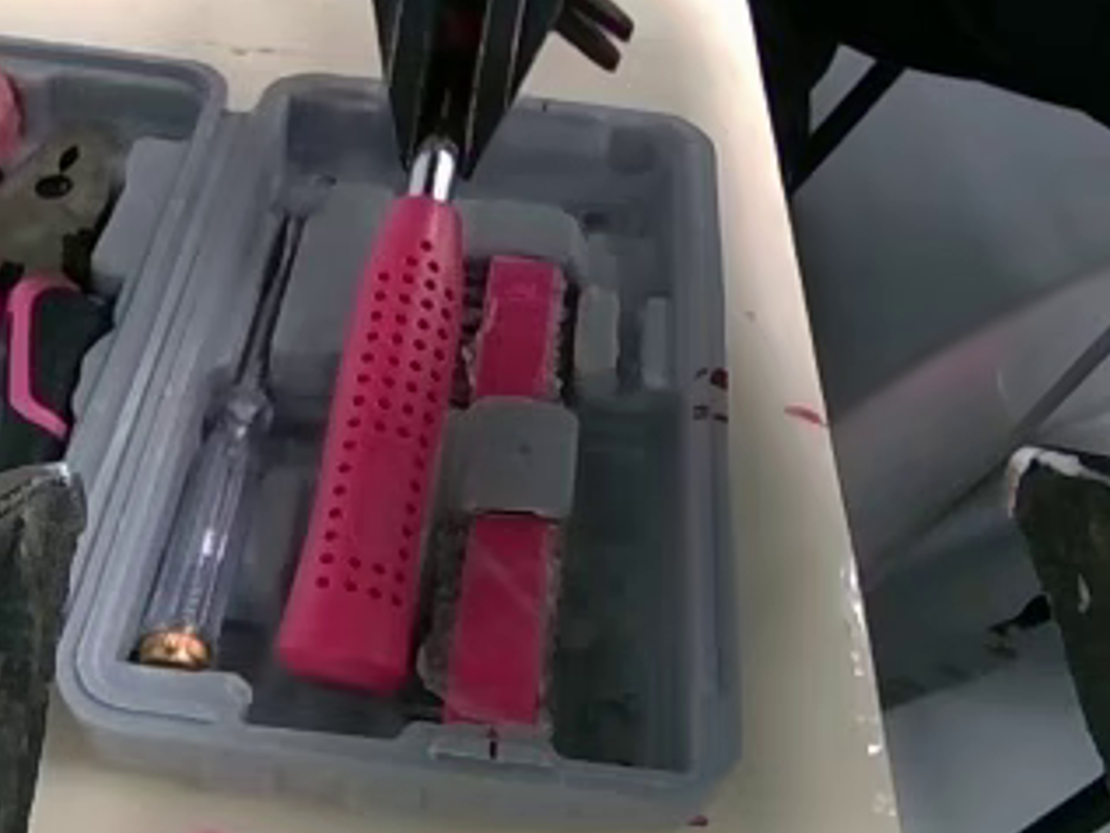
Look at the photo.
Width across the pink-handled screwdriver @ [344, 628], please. 20 millimetres.
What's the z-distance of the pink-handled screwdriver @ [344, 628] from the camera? 228 millimetres.
